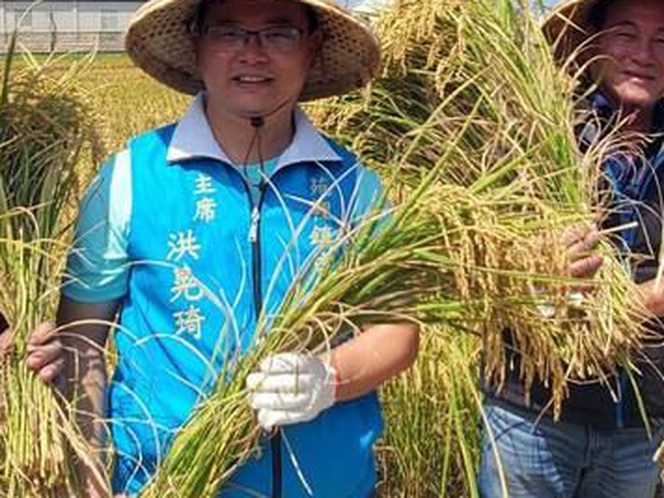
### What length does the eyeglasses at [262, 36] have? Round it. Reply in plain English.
Measured along its longest side, the eyeglasses at [262, 36] are about 16 centimetres.

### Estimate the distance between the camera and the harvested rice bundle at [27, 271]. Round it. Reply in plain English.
The photo places the harvested rice bundle at [27, 271] at a depth of 160 centimetres.

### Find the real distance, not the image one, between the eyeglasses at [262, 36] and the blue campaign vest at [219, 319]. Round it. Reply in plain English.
A straight line from the eyeglasses at [262, 36] to the blue campaign vest at [219, 319] would be 46 centimetres long.

